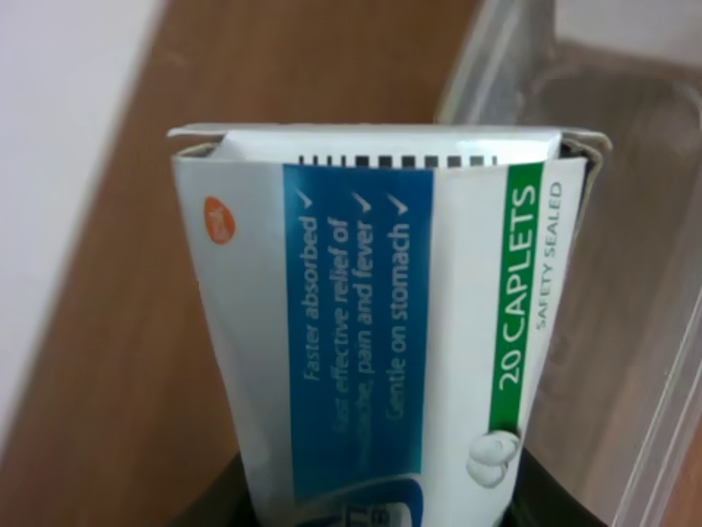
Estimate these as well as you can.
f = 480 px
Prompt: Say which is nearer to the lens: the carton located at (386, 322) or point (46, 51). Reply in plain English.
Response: Between the carton located at (386, 322) and point (46, 51), the one closer to the camera is the carton located at (386, 322).

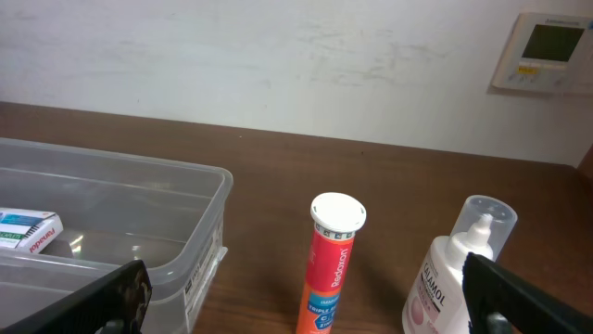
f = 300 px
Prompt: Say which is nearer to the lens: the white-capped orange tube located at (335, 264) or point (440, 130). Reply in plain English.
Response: Between the white-capped orange tube located at (335, 264) and point (440, 130), the one closer to the camera is the white-capped orange tube located at (335, 264).

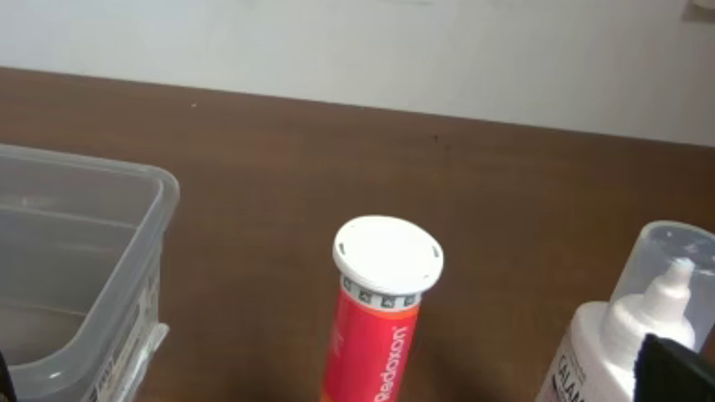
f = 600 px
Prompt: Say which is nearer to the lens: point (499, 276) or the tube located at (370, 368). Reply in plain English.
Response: Between point (499, 276) and the tube located at (370, 368), the one closer to the camera is the tube located at (370, 368).

